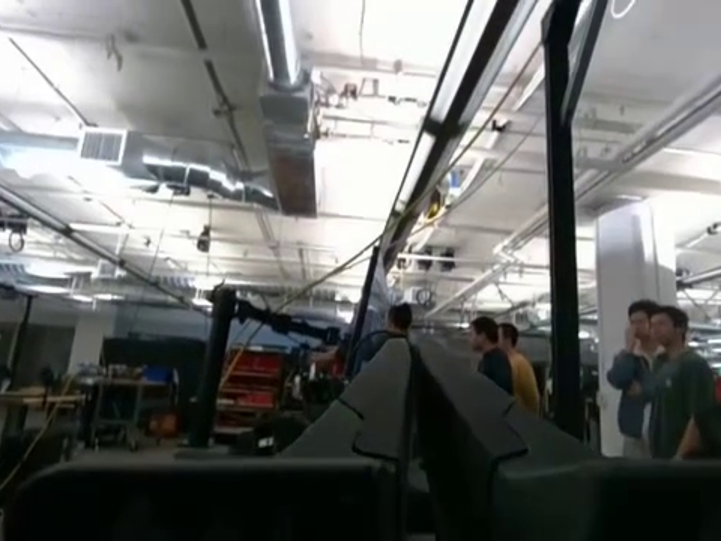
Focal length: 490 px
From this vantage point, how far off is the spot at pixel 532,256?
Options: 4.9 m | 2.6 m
4.9 m
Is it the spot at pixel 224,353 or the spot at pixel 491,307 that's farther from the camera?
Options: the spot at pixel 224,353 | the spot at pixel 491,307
the spot at pixel 491,307
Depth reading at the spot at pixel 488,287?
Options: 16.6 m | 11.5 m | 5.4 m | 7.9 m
5.4 m
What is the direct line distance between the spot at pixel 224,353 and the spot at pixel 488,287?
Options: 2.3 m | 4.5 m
4.5 m
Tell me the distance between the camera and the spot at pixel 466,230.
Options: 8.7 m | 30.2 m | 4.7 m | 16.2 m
4.7 m
